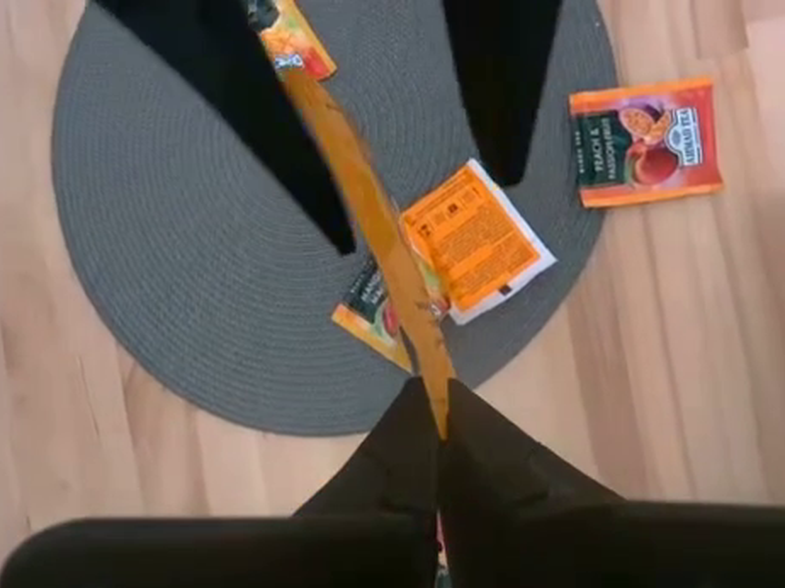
Horizontally in the camera view, the space between the yellow packet at (464, 226) and the orange tea packet at (643, 126) lies on which side of the orange tea packet at (643, 126), right or left?
Answer:
left
Would a line sliding down from the top of the photo reach the yellow packet at (464, 226) before the orange tea packet at (643, 126)?
Answer:
no
If x runs from the photo's left edge rightward, is the yellow packet at (464, 226)'s x minus the orange tea packet at (643, 126)'s x negative?
Answer:
yes
